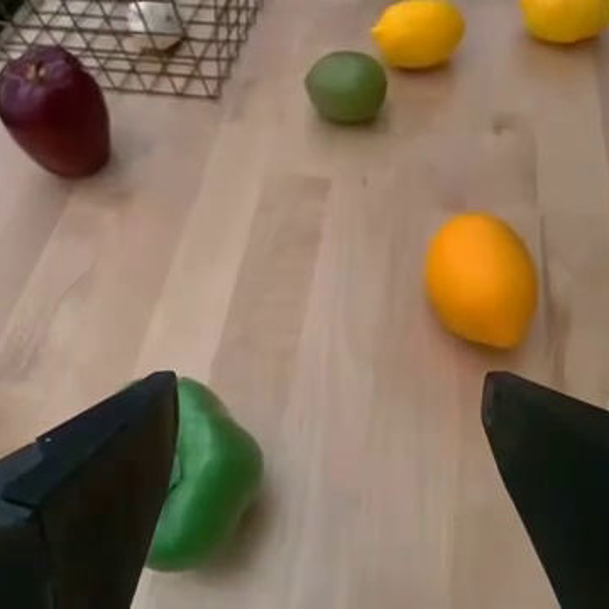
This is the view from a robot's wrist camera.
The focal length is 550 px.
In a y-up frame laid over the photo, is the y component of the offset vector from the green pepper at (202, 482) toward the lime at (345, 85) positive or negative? Positive.
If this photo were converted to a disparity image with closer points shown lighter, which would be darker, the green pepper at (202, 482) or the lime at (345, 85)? The lime.
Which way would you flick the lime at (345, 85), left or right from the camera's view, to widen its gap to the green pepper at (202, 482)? Right.
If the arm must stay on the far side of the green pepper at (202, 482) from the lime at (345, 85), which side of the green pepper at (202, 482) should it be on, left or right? Left.
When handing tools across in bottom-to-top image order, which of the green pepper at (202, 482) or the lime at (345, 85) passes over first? The green pepper.
